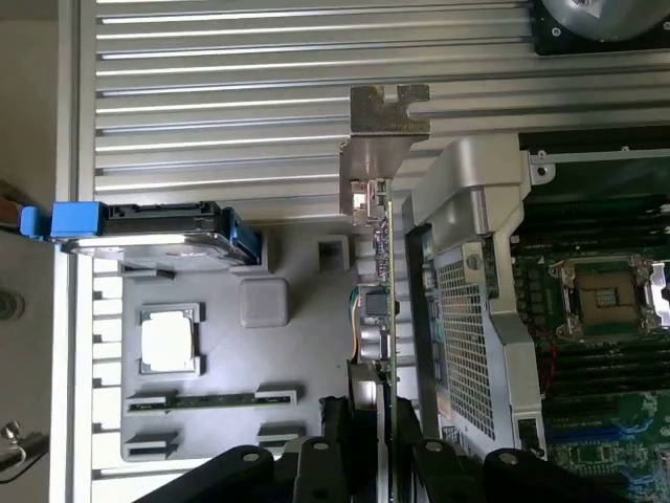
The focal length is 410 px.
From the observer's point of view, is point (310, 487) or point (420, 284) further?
point (420, 284)

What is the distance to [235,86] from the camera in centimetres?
41.9

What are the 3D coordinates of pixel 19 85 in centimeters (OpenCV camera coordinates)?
(-103.4, -56.1, 133.8)

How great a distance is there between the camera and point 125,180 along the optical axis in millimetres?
401

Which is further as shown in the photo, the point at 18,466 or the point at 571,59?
the point at 18,466

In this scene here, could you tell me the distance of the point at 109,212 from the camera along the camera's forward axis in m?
0.239

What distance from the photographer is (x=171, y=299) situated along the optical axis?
381 mm

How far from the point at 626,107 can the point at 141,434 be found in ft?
1.883

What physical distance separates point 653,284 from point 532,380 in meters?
0.244

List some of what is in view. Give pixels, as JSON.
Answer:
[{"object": "gpu", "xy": [379, 271]}]

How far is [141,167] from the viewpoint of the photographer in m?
0.406

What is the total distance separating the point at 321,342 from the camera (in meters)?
0.382

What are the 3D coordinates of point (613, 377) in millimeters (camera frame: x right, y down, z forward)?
(252, 109, 367)

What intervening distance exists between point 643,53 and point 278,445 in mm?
538

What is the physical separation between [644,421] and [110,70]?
2.001ft

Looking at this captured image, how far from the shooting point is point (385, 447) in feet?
0.404

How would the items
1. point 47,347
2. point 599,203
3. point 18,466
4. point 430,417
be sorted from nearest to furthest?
point 430,417 < point 599,203 < point 18,466 < point 47,347

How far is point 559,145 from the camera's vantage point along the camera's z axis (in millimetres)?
236
